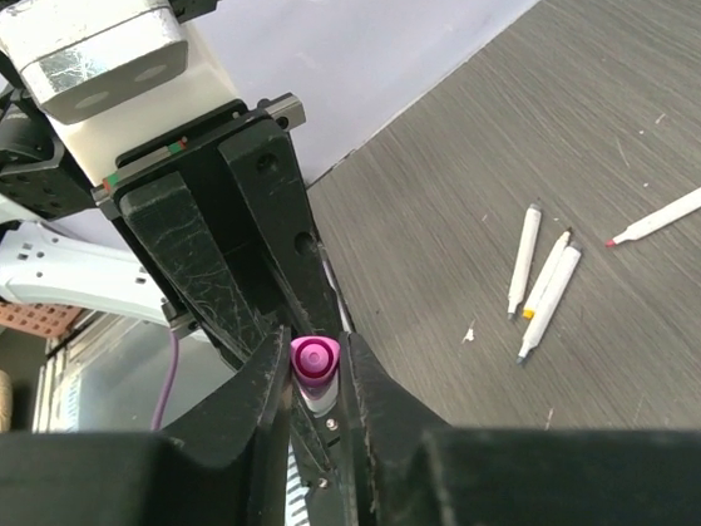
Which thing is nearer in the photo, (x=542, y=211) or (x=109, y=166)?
(x=109, y=166)

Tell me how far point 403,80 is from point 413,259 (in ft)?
0.926

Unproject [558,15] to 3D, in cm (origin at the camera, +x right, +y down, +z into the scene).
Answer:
(22.7, -27.0, 60.8)

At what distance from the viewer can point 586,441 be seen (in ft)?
0.113

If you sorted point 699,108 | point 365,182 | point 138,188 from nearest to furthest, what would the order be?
point 138,188 → point 699,108 → point 365,182

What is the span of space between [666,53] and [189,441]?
0.569 m

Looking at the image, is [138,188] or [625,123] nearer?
[138,188]

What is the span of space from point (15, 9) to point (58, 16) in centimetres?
1.2

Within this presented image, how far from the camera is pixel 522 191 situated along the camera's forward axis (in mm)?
521

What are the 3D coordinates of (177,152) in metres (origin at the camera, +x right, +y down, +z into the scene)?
(-0.057, -0.036, 0.176)

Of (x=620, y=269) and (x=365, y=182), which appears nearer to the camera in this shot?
(x=620, y=269)

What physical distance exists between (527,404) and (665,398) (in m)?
0.093

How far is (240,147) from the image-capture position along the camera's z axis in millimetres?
175

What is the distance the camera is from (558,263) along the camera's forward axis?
1.498ft

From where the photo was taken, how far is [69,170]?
0.261 m

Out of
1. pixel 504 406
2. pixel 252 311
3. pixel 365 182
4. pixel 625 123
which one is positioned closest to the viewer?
pixel 252 311

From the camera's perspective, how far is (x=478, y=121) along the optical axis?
601 mm

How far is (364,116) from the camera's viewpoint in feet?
2.420

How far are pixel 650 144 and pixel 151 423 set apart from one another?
24.78 inches

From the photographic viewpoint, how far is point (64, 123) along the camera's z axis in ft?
0.523

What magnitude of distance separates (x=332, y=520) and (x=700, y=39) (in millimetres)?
528

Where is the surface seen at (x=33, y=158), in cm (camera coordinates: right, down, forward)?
(-15.7, -5.1, 26.0)

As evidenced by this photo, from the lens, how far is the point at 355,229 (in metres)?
0.634
